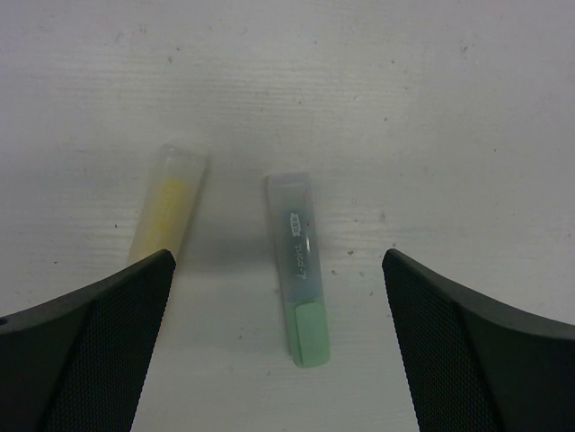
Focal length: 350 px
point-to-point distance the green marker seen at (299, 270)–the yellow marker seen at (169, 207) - 79 mm.
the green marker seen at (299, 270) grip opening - 25 mm.
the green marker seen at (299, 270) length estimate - 114 mm.
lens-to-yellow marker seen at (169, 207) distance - 181 mm.
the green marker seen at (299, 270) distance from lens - 200 mm.
